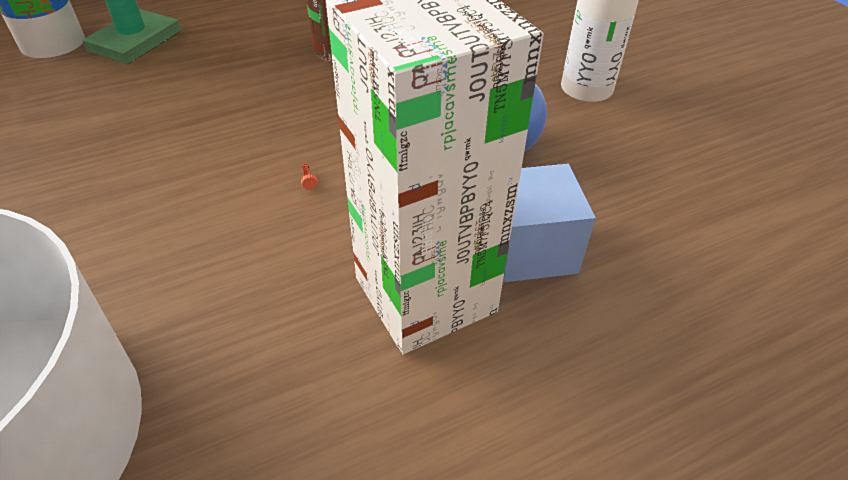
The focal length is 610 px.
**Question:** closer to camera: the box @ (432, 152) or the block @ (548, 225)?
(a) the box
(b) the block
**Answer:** (a)

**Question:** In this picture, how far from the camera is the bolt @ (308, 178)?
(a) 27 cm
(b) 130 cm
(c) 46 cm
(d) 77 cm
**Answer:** (c)

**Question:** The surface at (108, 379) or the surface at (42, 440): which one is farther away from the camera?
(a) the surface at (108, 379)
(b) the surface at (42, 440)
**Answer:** (a)

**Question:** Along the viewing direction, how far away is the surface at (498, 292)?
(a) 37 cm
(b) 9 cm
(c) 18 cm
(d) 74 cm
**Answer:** (a)

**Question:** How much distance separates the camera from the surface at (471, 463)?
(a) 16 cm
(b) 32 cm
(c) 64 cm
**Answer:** (b)

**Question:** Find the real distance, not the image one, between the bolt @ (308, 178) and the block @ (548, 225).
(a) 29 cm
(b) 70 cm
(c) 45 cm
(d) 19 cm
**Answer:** (d)

